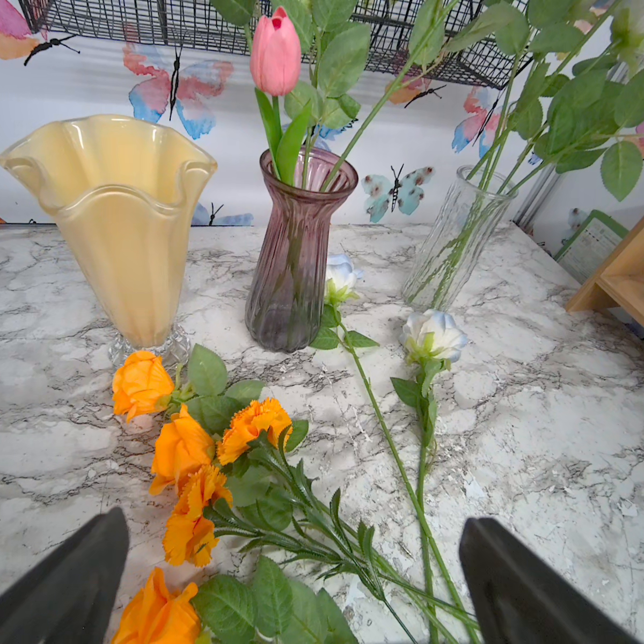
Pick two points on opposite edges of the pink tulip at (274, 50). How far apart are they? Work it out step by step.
Actual span ≈ 3.5 cm
Edge pixels: (252, 50), (300, 52)
Span in the image = √((300 − 252)² + (52 − 50)²) = 48 px
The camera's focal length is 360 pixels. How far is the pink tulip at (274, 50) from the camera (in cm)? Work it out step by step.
Depth = focal length × actual span ÷ span in the image = 360 × 3.5 ÷ 48 = 26.2 cm
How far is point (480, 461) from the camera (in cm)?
41.7
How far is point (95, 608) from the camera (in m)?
0.086
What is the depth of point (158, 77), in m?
0.494
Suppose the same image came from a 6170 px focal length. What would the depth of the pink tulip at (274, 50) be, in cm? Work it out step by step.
Depth = focal length × actual span ÷ span in the image = 6170 × 3.5 ÷ 48 = 449.9 cm
